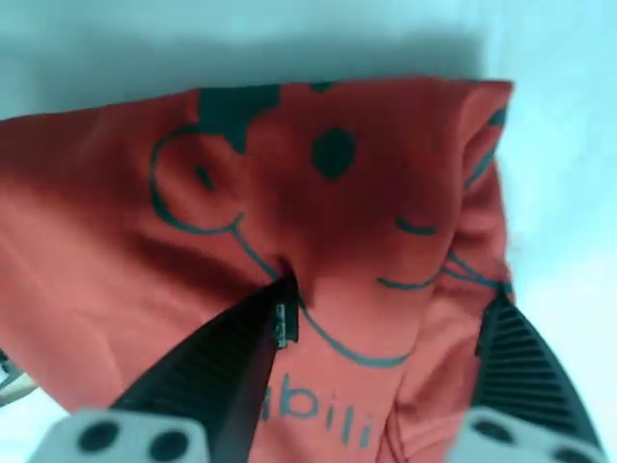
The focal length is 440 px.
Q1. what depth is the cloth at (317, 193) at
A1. 12 cm

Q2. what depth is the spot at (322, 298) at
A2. 12 cm

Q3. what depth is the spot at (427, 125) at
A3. 11 cm

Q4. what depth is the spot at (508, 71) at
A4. 11 cm

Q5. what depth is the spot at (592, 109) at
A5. 11 cm

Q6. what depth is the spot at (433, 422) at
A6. 14 cm

